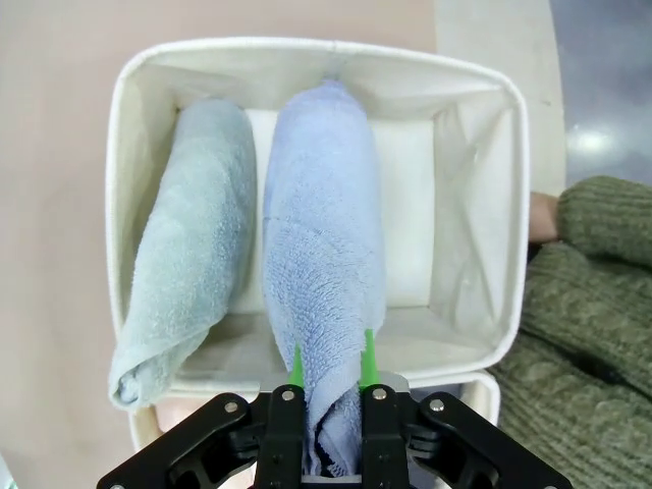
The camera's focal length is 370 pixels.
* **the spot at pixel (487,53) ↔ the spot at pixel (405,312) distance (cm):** 136
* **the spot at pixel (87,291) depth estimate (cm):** 33
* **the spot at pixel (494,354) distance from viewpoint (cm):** 25
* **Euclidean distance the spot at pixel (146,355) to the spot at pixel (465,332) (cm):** 25
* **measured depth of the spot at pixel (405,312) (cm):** 36
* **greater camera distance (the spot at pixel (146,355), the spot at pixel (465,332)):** spot at pixel (465,332)
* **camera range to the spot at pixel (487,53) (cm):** 124
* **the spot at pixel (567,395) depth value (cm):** 28
